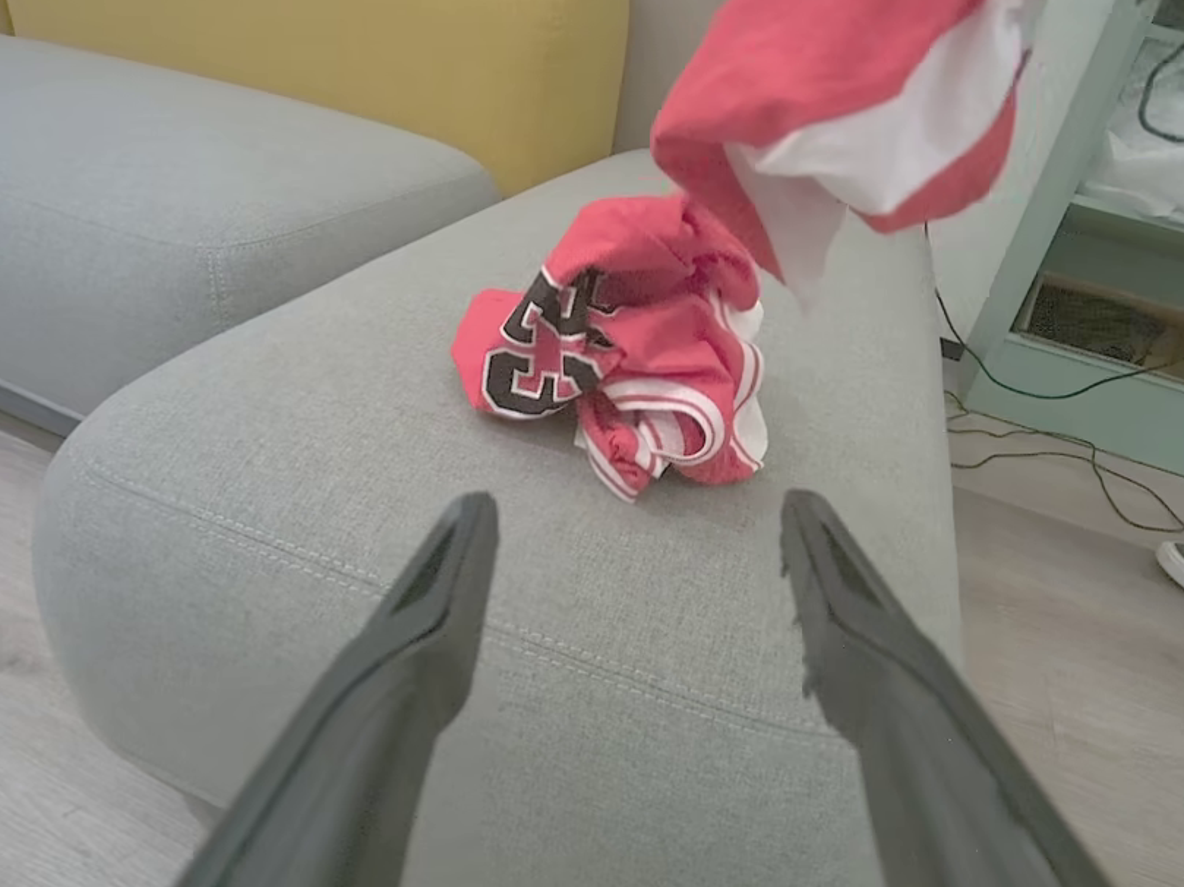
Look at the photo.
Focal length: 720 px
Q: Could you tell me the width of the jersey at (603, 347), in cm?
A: ~18.3 cm
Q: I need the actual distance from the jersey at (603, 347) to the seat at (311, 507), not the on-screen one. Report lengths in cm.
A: ~17.7 cm
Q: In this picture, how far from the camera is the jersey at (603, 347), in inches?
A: ~14.9 in
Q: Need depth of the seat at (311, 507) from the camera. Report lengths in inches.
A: ~15.0 in
